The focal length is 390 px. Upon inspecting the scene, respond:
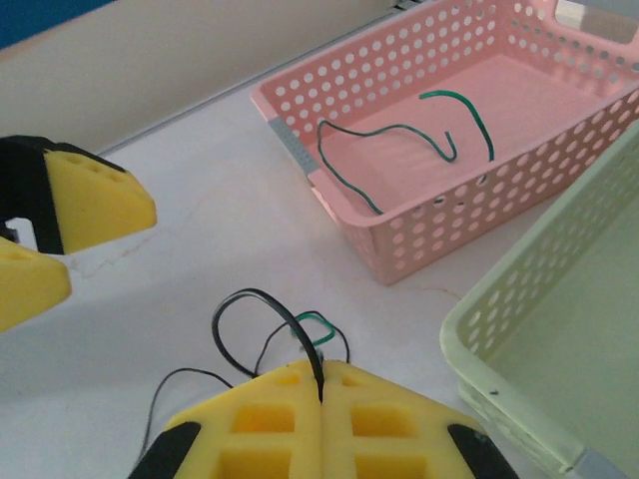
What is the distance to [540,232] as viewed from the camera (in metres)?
0.189

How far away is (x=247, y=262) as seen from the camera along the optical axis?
332 millimetres

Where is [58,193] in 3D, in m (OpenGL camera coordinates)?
(-0.138, 0.025, -0.208)

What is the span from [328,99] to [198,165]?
0.166 metres

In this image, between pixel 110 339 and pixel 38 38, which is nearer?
pixel 110 339

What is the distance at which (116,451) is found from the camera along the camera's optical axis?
0.255 m

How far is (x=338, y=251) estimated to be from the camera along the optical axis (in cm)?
31.6

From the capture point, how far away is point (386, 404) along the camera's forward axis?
0.071 m

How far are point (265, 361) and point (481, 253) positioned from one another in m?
0.172

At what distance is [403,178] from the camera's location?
1.134 feet

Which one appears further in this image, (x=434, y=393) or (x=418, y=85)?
(x=418, y=85)

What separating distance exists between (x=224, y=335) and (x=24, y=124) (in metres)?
0.468

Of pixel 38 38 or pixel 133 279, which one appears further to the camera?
pixel 38 38

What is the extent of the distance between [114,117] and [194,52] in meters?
0.153

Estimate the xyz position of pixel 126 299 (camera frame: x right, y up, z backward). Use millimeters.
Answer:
(-166, -52, -338)

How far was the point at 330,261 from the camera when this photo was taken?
31.1 cm

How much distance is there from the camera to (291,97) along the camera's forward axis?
366 millimetres

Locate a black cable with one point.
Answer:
(299, 334)
